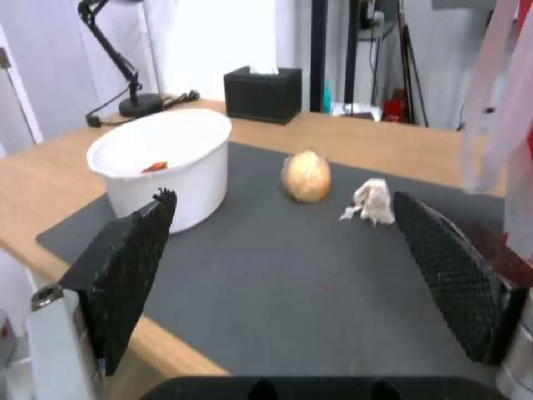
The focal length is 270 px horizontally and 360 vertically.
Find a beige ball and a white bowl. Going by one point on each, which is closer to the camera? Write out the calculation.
Beige ball: pixel (306, 174), depth ~ 44.5 cm
White bowl: pixel (187, 139), depth ~ 55.3 cm
Comparison: 44.5 < 55.3
Answer: beige ball
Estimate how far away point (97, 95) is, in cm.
126.4
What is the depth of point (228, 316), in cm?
31.0
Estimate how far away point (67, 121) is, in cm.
117.1
